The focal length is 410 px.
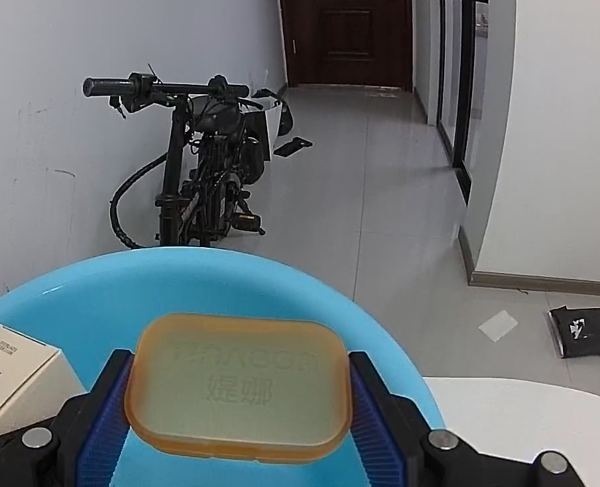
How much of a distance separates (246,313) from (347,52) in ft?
12.402

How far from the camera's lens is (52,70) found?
0.888 m

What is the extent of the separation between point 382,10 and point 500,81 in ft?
8.525

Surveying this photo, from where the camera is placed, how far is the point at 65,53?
93.0 centimetres

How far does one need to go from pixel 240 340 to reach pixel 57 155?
1.105m

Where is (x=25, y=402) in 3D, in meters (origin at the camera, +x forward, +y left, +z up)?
(0.126, 0.107, -0.064)

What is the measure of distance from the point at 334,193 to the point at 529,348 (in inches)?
48.11

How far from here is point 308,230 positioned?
1.813m

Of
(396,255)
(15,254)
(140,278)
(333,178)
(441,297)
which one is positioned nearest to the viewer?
(140,278)

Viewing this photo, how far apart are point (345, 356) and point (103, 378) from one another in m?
0.065

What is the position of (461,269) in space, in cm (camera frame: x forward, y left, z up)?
(156.7, -65.8, -10.0)

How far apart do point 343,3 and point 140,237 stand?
297.2 centimetres

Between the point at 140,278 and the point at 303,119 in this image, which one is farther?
the point at 303,119

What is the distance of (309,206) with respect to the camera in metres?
1.977

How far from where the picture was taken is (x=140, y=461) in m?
0.243

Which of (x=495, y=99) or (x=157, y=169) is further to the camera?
(x=157, y=169)

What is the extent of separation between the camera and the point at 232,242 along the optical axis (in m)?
1.749

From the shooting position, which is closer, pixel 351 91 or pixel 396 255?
pixel 396 255

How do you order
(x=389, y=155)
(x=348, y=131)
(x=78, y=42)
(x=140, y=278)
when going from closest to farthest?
1. (x=140, y=278)
2. (x=78, y=42)
3. (x=389, y=155)
4. (x=348, y=131)

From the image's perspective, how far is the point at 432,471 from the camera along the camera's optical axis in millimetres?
70

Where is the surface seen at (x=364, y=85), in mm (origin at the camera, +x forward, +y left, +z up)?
(3702, -661, 1506)

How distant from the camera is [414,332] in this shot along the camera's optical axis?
4.320ft

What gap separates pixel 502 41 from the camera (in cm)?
107.9
